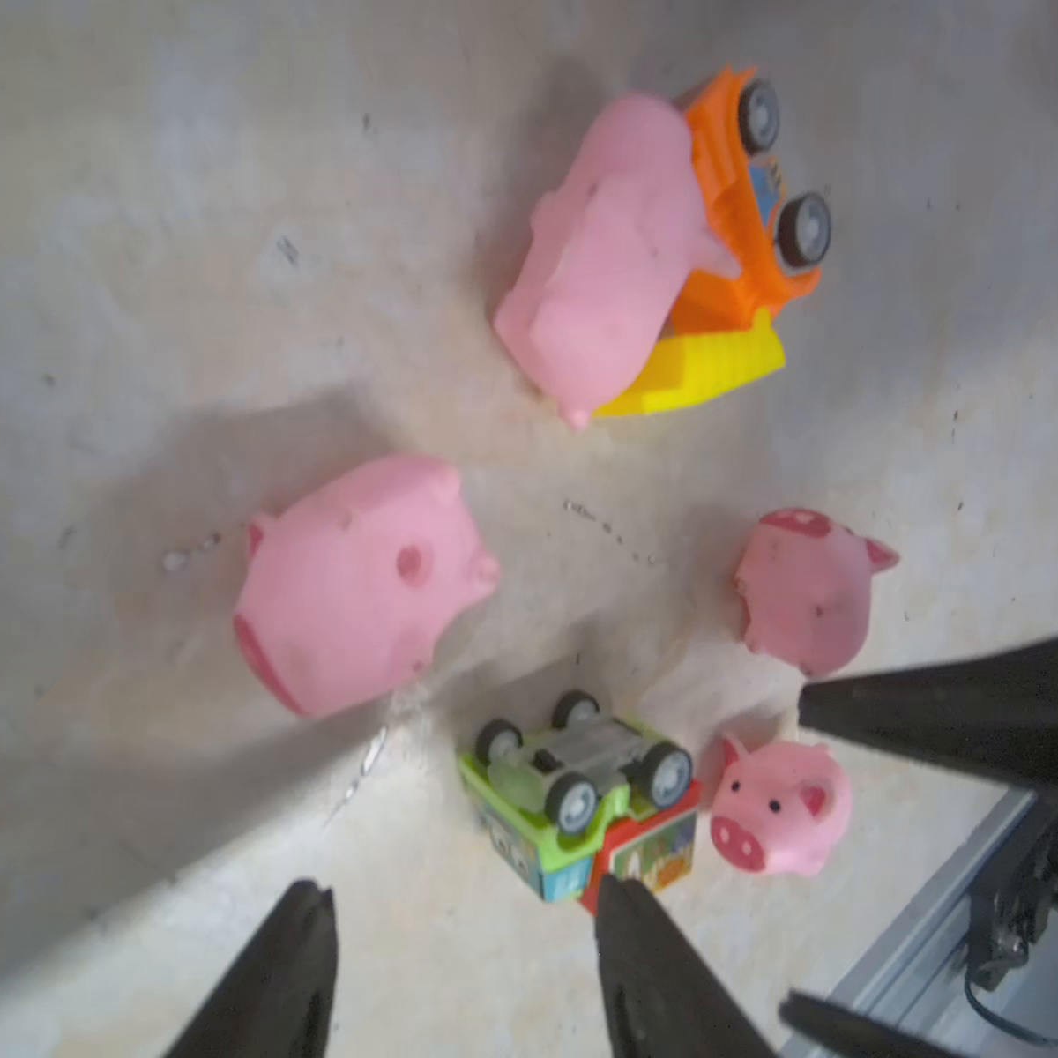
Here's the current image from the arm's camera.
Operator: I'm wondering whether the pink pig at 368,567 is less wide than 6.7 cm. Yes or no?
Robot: yes
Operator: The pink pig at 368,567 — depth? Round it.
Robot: Maybe 9 cm.
